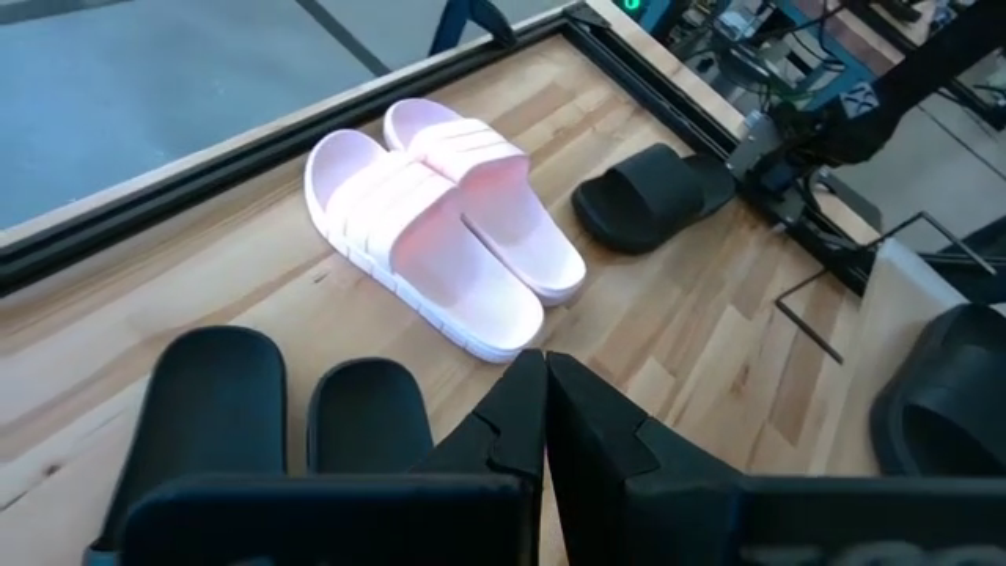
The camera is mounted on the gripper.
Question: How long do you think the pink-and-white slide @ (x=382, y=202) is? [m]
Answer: I'd put the pink-and-white slide @ (x=382, y=202) at 0.244 meters.

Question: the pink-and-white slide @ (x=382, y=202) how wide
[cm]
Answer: About 9.7 centimeters, judging by the image.

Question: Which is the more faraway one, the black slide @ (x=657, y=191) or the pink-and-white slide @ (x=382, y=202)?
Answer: The more distant is the black slide.

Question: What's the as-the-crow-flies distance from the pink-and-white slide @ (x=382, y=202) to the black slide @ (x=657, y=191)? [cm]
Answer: 30.0 centimeters or so.

